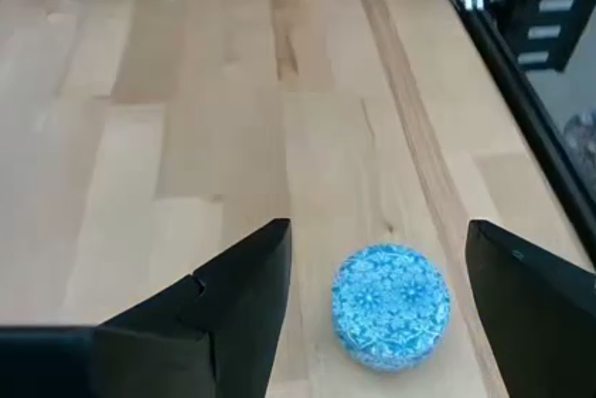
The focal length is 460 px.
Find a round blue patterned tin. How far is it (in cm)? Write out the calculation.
Pixel: (390, 291)
Opposite edges: (391, 244), (391, 370)
Apparent size = 370 − 244 = 126 px
True size ≈ 6.5 cm
Distance from the camera = focal length × true size ÷ apparent size = 460 × 6.5 ÷ 126 = 23.7 cm
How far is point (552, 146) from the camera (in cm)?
35.3
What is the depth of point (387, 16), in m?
0.466
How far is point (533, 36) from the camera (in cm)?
63.0
